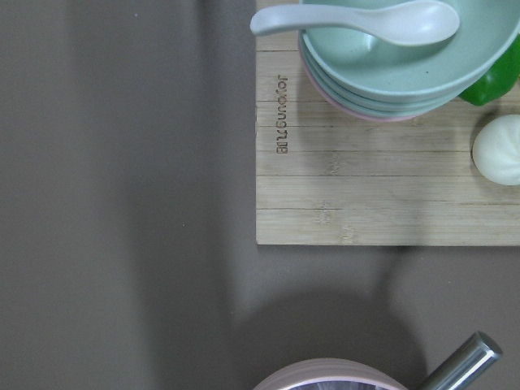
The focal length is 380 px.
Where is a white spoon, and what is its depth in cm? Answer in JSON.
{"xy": [419, 22], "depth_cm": 26.9}
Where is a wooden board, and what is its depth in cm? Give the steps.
Location: (354, 182)
Opposite edges: (256, 138), (472, 139)
Size in the image = sqrt((472 - 256)**2 + (139 - 138)**2) = 216 px
Real size ~ 19.4 cm
Distance = focal length * real size / size in the image = 380 * 19.4 / 216 = 34.1 cm
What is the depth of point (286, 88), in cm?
34.2
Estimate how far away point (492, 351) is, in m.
0.227
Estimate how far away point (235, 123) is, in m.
0.356
